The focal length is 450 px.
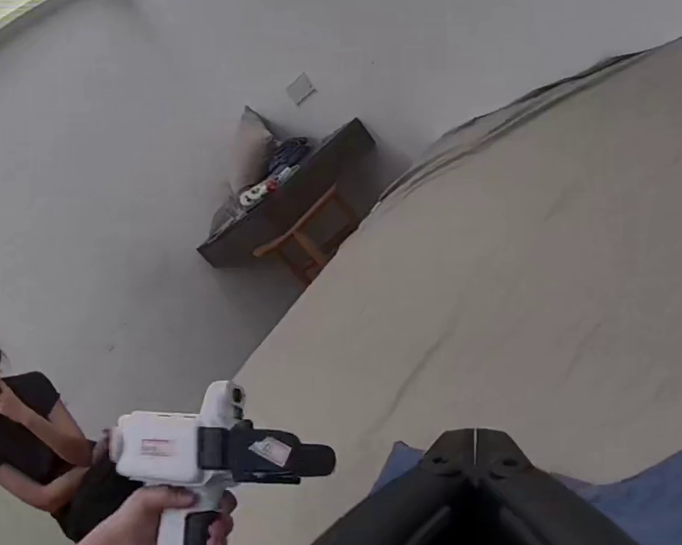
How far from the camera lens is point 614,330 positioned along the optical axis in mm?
419

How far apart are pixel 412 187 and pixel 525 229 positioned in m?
0.65

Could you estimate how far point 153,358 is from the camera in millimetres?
2247

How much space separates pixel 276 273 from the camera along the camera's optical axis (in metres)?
2.62

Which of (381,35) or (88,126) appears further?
(88,126)

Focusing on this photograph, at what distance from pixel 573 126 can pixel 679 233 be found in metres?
0.54

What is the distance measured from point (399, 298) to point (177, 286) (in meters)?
1.78

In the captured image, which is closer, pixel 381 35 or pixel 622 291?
pixel 622 291

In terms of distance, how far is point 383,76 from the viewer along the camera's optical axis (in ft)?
5.27

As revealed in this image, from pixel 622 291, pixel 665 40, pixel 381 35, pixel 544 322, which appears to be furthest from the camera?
pixel 381 35

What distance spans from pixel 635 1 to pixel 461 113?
0.74 meters

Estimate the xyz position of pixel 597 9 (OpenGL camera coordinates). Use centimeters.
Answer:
(66.0, 73.5, -95.7)

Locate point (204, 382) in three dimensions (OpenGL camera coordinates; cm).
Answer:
(-75.1, -57.6, -236.0)

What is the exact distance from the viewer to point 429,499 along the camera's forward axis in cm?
8.1

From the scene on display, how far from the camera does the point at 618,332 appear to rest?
1.350 feet

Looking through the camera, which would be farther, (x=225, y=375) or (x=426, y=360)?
(x=225, y=375)

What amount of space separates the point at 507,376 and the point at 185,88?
8.149 feet

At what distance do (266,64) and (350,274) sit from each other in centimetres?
127.1

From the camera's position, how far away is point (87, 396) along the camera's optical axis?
2056 mm

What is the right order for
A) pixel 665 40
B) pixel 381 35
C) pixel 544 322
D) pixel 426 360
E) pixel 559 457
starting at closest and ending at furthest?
pixel 559 457, pixel 544 322, pixel 426 360, pixel 665 40, pixel 381 35

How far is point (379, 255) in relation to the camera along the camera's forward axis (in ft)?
3.61

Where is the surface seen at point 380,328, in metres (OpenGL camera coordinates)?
(0.070, -0.101, -0.818)

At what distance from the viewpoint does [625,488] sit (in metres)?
0.29
